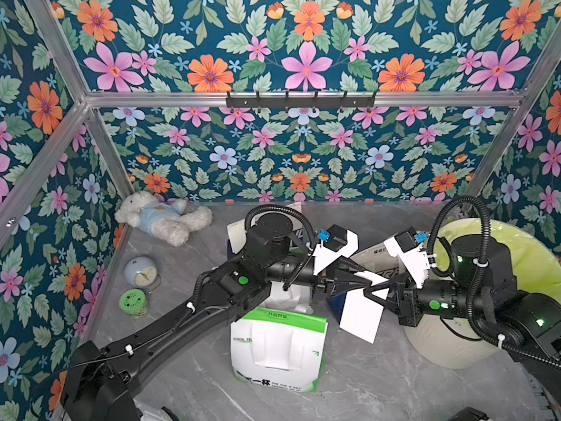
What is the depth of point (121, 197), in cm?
120.0
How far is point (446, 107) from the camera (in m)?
0.99
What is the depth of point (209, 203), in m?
1.26
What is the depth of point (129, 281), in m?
0.96
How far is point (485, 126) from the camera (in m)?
1.03
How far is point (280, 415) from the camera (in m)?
0.81
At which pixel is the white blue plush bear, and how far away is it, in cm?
(164, 220), 106.8 cm
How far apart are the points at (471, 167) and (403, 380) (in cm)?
72.8
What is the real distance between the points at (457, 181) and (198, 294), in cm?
103.9
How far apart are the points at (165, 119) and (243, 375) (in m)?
0.73
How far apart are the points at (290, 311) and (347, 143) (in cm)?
62.0
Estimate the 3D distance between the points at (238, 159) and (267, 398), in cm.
71.1
